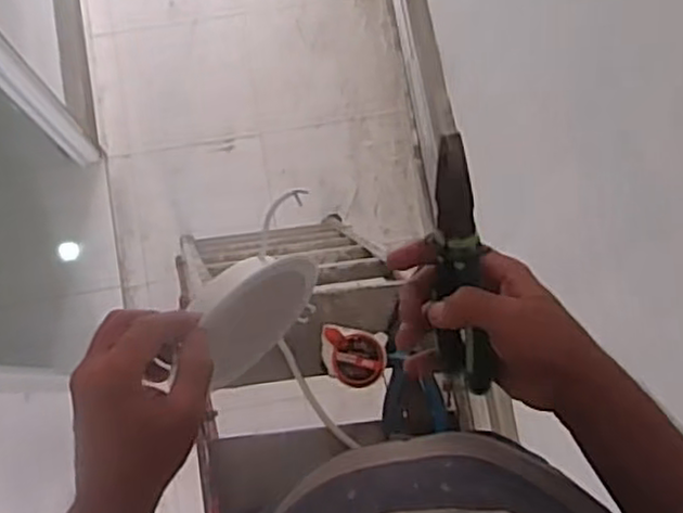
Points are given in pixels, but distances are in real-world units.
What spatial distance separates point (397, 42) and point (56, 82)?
1.212 metres

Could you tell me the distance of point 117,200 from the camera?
2723 mm

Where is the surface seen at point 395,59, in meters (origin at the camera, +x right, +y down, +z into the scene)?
(0.197, -0.725, 2.791)

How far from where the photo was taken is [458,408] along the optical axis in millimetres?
838

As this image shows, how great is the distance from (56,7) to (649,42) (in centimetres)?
188.8

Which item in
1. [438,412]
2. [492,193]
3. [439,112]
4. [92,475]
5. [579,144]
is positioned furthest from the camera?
[439,112]

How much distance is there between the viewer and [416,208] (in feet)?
8.881

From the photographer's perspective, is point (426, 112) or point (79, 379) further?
point (426, 112)

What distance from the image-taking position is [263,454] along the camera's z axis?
84.8 centimetres

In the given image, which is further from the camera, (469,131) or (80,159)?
(80,159)

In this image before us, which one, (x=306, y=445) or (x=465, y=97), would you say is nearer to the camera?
(x=306, y=445)

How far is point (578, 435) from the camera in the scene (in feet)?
1.583

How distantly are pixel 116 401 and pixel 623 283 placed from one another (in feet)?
3.856

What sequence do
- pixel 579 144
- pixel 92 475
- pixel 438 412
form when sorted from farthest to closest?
pixel 579 144 → pixel 438 412 → pixel 92 475

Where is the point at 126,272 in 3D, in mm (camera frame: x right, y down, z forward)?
(-762, 58, 2678)

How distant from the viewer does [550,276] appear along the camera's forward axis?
181.7 centimetres

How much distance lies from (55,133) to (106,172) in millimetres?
296

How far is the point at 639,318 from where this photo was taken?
1.374 meters

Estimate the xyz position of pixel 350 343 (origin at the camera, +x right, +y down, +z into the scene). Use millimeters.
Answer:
(10, 95, 833)

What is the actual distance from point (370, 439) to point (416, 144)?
200.6 centimetres

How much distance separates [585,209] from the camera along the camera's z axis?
4.918 ft

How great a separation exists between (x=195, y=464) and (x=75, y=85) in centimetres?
191.0

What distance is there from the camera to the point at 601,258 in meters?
1.478
